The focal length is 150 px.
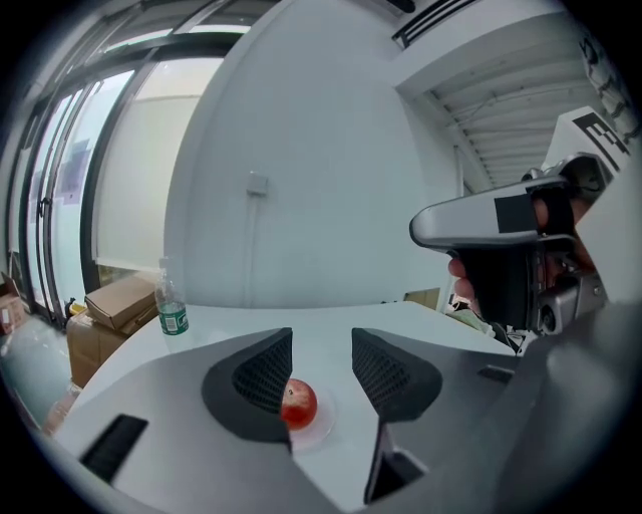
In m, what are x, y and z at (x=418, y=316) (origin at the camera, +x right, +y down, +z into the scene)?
(0.444, 0.286, 0.612)

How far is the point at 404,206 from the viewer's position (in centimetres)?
92.6

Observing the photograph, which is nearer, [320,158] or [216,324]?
[216,324]

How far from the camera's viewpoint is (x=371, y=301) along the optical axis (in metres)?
0.91

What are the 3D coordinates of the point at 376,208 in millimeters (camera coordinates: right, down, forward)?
(306, -273, 827)

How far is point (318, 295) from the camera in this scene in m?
0.75

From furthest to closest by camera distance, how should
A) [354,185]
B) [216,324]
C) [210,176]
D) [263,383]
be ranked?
[354,185], [210,176], [216,324], [263,383]

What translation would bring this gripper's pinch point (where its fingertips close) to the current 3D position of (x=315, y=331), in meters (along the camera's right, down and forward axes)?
(-0.034, 0.196, 0.353)

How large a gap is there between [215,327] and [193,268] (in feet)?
0.96

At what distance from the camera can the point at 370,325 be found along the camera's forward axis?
0.52 m

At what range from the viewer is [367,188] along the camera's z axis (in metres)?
0.79

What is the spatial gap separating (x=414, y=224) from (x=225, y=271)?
2.207 feet

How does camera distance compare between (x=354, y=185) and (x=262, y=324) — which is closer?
(x=262, y=324)

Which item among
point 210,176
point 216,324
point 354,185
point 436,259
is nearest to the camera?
point 216,324

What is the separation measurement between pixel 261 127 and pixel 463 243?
0.80 m

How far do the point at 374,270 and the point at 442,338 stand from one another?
519 millimetres

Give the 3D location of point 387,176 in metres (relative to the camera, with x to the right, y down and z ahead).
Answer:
(0.396, -0.491, 0.834)

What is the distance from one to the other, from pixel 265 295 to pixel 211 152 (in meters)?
0.66

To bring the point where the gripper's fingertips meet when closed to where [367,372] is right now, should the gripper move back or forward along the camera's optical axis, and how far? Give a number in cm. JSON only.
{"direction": "back", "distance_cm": 3.2}

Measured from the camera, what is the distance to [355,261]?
32.09 inches

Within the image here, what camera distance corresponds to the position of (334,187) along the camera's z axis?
2.316 feet

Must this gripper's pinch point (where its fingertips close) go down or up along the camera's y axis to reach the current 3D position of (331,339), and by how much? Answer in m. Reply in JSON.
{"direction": "down", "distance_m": 0.206}

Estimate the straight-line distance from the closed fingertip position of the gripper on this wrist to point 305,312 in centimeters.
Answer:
51.4

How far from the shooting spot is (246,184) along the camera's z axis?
1.810 feet

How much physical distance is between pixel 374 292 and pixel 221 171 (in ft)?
3.35

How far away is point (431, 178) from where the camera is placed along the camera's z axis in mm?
1046
